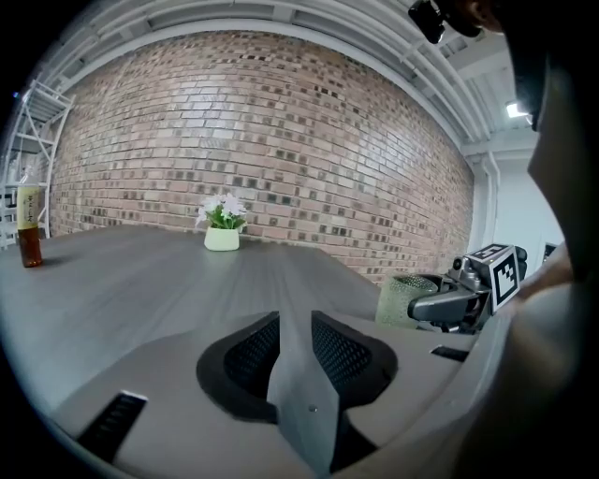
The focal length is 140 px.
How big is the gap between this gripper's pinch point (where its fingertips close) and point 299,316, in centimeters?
12.5

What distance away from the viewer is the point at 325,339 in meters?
0.082

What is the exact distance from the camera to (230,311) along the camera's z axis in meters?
0.190

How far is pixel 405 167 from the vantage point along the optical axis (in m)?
0.886

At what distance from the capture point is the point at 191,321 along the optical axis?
5.73 inches

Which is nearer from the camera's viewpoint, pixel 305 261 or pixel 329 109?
pixel 305 261

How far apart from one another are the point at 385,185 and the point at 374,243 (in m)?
0.414

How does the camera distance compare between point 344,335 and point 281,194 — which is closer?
point 344,335

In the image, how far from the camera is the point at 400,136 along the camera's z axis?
32.62 inches

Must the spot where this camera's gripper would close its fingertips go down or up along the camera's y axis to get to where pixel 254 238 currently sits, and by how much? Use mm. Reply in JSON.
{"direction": "up", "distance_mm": 52}

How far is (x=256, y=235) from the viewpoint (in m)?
0.716

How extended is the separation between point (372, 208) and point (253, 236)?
75.9 cm

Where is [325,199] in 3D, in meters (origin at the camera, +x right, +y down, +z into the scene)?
(0.150, -0.215, 0.773)

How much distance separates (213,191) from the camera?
0.625 meters

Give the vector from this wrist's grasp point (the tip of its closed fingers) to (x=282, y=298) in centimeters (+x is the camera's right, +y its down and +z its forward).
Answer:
(-3.9, 6.3, 14.4)

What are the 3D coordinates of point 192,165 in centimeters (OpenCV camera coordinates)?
(-53.9, -37.0, 56.9)

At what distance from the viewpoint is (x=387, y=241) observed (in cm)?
94.4

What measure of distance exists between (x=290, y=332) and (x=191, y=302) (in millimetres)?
161

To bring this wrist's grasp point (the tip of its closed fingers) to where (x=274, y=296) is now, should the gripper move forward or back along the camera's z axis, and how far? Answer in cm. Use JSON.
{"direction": "forward", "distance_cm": 14.9}

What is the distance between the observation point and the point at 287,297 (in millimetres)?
260

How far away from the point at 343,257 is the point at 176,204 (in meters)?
1.006

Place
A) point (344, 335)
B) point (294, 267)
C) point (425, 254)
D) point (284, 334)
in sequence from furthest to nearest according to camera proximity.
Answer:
point (425, 254)
point (294, 267)
point (284, 334)
point (344, 335)

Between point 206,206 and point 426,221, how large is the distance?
1.624 m

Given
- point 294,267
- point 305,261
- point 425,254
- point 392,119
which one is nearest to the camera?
point 294,267

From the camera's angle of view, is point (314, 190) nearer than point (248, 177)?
No

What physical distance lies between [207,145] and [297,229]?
656mm

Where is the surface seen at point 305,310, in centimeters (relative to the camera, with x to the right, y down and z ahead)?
(1.2, 12.6, 23.0)
